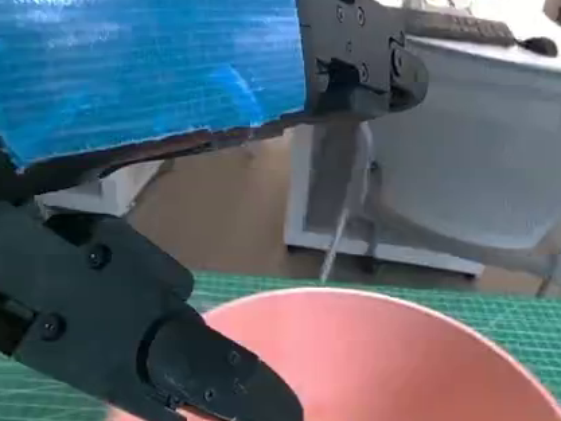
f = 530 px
Q1. Do you think the bowl @ 464,374 or the point at 398,215 is closer to the camera? Tell me briefly.
A1. It's the bowl @ 464,374.

Q2. Work out how far the point at 288,221 is from the camera's viewpoint. (in centimetres) Tell me briefly.
A2. The camera is 156.6 cm from the point at 288,221.

Q3. Along the viewing direction, how far away is the point at 225,163 in centimetres? Tell me briefly.
A3. Somewhere near 206.4 cm.

Q4. The point at 541,354 and the point at 498,261: which one is nearer to the camera? Tell me briefly.
A4. The point at 541,354 sits closer.

Q5. In terms of depth, which comes first from the camera: the point at 386,312 or the point at 518,219? Tell me briefly.
A5. The closer one is the point at 386,312.

Q6. From the point at 398,215, how far is the bowl @ 464,374 in centimetres? Tell me briefly.
A6. Looks like 79.4 cm.

